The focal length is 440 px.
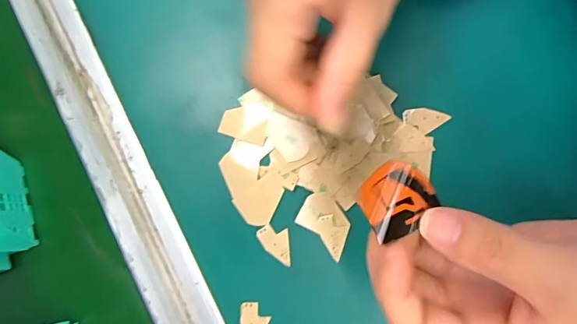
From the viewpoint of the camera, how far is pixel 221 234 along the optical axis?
0.26 meters

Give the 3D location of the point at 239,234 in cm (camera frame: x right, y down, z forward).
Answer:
(-2.9, 4.3, 26.3)

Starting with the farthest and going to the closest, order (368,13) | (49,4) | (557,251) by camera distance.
(49,4), (368,13), (557,251)

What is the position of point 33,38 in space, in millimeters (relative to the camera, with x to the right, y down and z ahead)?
(-164, -80, 286)

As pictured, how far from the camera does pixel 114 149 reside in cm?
27.5

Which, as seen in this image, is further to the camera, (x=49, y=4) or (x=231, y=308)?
(x=49, y=4)

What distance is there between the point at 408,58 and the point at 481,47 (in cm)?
4.4

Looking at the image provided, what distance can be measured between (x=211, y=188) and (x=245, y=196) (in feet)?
0.07

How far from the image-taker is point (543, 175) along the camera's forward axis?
0.26 metres

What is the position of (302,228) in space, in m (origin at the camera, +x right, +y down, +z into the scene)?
(0.008, 0.039, 0.261)

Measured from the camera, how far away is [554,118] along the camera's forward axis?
26.2cm

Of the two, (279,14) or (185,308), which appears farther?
(185,308)

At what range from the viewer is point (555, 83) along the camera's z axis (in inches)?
10.31

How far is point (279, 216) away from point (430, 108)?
0.358 ft

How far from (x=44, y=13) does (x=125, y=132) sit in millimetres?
96

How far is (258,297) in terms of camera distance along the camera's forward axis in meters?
0.26

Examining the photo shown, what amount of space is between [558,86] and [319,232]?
165 mm

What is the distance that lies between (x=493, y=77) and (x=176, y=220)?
20.8 cm

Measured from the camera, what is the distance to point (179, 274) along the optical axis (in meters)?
0.26

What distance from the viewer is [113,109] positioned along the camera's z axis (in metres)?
0.28

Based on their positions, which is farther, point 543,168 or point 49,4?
point 49,4

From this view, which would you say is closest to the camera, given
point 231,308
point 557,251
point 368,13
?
point 557,251

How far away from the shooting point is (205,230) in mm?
265
